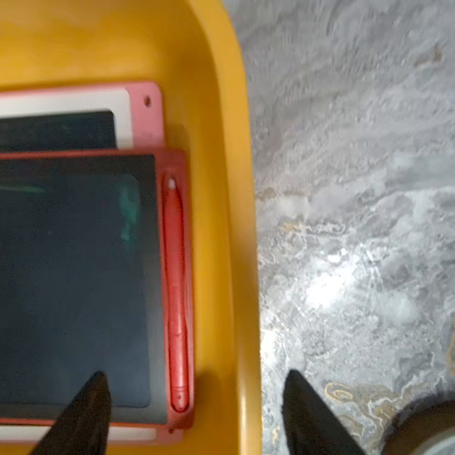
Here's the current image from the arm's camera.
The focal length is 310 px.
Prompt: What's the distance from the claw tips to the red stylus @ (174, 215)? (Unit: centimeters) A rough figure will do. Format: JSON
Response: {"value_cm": 8}

